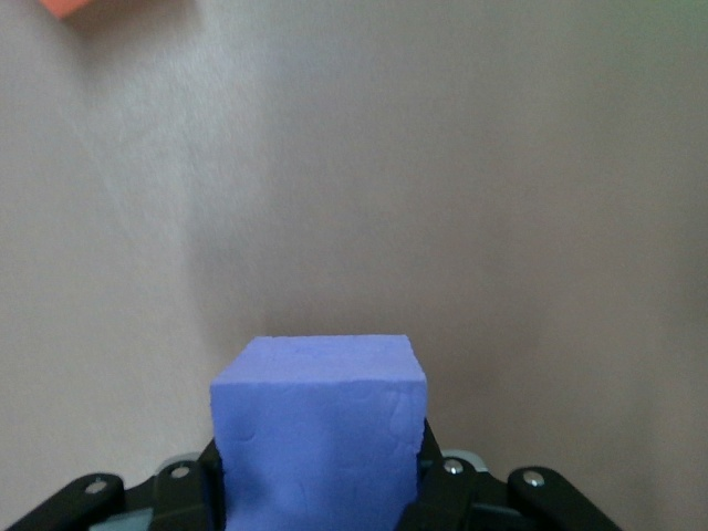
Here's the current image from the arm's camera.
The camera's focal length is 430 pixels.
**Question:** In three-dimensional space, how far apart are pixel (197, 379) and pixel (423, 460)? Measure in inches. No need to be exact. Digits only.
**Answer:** 4

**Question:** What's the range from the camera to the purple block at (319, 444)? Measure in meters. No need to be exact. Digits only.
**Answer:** 0.12

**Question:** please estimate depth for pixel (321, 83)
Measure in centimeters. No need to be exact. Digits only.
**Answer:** 20

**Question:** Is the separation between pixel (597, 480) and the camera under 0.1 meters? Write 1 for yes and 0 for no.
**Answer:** 0

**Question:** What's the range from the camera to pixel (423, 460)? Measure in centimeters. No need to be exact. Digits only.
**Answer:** 12

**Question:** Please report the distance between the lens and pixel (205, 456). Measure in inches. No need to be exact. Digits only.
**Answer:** 5

